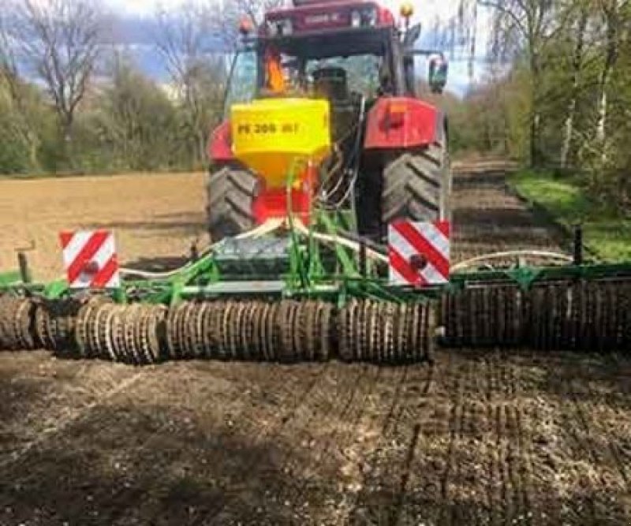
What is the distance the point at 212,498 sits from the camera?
3.63 meters

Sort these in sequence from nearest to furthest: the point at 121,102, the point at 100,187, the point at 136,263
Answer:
the point at 136,263, the point at 100,187, the point at 121,102

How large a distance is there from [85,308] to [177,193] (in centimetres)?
2167

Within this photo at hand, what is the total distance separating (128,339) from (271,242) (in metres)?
1.29

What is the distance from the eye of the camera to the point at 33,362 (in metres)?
5.87

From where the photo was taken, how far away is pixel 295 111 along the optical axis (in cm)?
600

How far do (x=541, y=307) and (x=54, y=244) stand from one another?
9451mm

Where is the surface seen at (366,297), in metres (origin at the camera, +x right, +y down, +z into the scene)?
(0.33, 0.22, 5.71)

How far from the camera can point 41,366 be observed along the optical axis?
5762 millimetres

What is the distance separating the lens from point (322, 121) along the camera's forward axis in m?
6.29

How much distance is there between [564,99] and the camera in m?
20.9

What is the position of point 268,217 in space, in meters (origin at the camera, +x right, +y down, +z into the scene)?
(-0.35, -0.34, 6.59)

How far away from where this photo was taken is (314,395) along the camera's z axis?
4883 millimetres

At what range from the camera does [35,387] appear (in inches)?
208

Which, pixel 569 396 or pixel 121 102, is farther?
pixel 121 102

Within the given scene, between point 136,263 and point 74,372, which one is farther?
point 136,263

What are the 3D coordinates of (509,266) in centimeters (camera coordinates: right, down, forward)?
(172, 3, 793)

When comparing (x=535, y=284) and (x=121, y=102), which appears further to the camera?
(x=121, y=102)

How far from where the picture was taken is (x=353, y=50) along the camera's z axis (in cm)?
749

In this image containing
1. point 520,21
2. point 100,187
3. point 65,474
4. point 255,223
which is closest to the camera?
point 65,474

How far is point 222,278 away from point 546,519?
11.3ft

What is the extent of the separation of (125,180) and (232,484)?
35.2 metres

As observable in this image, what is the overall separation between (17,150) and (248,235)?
1872 inches
